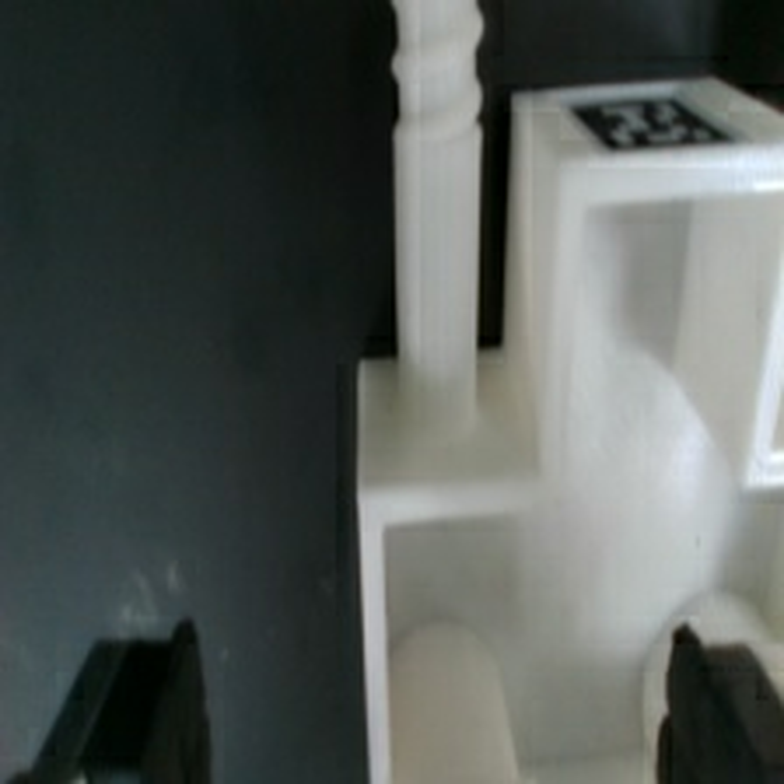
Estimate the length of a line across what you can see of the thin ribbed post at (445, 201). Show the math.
Physical span ~ 1.3 cm
Edge pixels: (397, 201), (477, 201)
Span in the image = 477 - 397 = 80 px
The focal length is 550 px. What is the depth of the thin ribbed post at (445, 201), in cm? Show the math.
Depth = focal length * physical span / span in the image = 550 * 1.3 / 80 = 8.9 cm
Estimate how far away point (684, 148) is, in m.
0.080
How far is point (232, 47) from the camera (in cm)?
10.1
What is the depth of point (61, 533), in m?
0.125
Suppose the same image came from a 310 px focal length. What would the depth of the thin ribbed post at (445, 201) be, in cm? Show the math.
Depth = focal length * physical span / span in the image = 310 * 1.3 / 80 = 5.0 cm
